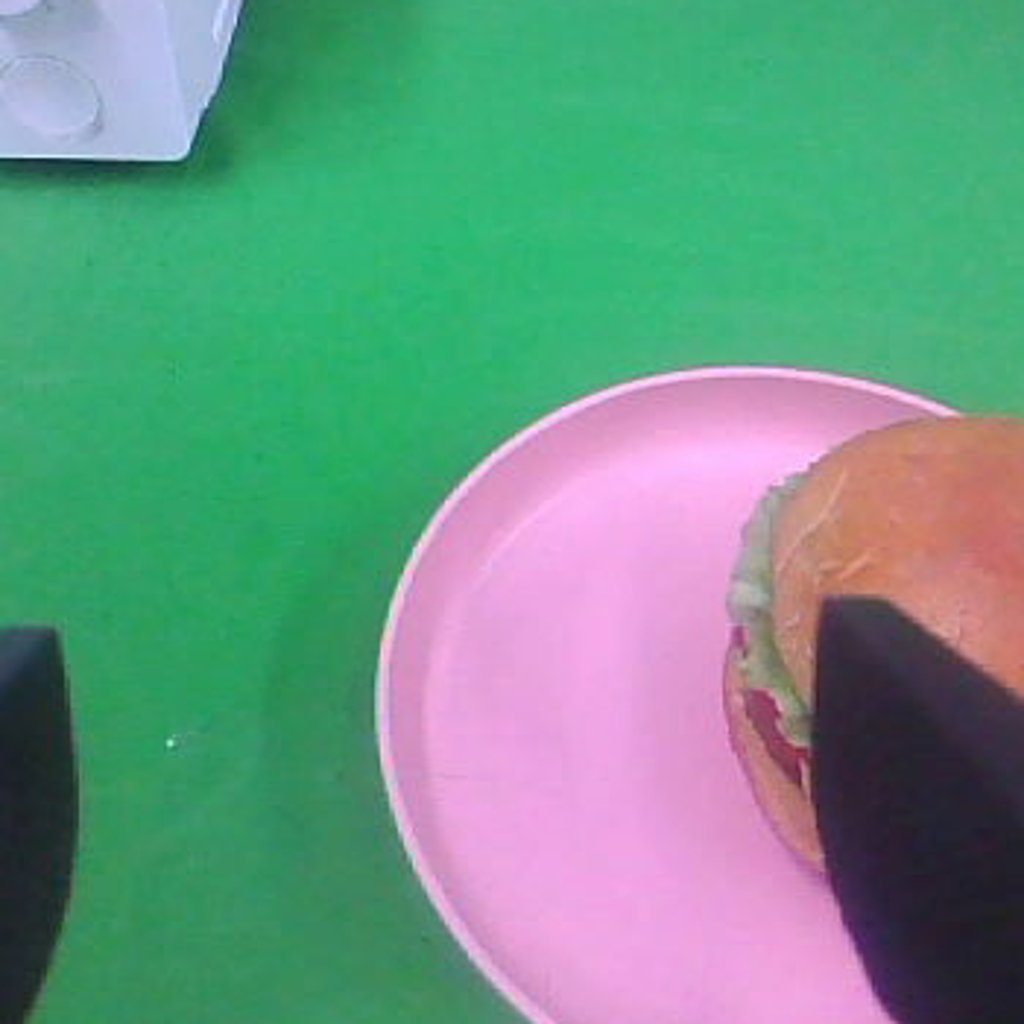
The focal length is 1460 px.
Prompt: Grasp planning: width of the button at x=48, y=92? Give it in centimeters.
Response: around 4 cm

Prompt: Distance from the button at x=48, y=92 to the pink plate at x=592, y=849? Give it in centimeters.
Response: around 31 cm

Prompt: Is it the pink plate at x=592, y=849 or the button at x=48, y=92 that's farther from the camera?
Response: the button

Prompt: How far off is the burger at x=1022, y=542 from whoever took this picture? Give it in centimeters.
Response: around 32 cm

